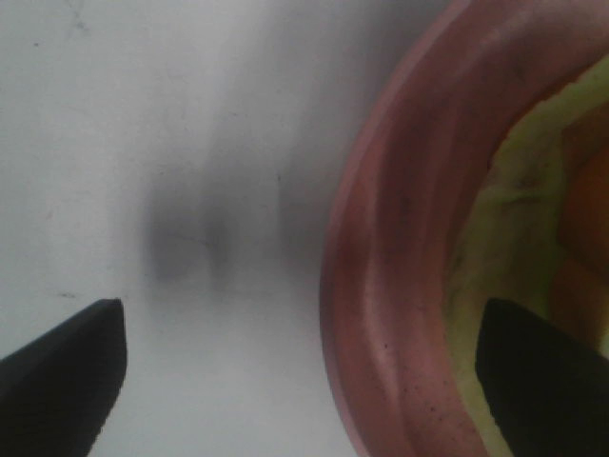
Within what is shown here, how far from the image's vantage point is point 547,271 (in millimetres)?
127

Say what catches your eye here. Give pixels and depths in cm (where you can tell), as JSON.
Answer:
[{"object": "sandwich", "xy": [542, 228], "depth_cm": 12.7}, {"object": "pink plate", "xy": [400, 286]}]

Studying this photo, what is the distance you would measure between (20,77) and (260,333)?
106 mm

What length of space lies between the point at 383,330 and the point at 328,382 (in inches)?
1.44

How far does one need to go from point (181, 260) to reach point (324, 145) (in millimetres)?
59

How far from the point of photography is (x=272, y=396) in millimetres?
167

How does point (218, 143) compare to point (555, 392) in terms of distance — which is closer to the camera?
point (555, 392)

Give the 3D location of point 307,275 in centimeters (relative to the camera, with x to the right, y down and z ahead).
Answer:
(0.1, 2.2, 15.8)

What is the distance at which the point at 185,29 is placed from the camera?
138 millimetres

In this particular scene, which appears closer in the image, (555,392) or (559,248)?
(555,392)

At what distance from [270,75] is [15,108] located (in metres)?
0.07

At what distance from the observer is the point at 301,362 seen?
16.5 cm

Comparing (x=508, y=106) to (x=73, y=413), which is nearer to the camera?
(x=73, y=413)

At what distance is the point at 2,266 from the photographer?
0.15m

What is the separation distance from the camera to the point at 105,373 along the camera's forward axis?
10.7cm

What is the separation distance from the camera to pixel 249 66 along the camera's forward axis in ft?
0.47

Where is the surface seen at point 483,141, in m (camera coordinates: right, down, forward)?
(0.049, -0.019, 0.130)

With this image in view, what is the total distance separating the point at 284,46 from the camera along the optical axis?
0.14m
